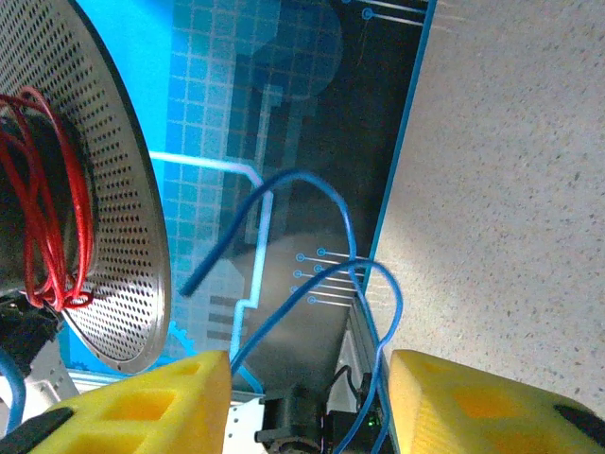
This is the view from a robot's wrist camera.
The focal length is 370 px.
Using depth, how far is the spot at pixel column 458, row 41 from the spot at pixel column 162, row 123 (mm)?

approx. 492 mm

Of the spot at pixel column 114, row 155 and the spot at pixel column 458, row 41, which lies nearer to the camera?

the spot at pixel column 114, row 155

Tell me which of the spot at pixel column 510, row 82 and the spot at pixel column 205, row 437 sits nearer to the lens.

the spot at pixel column 205, row 437

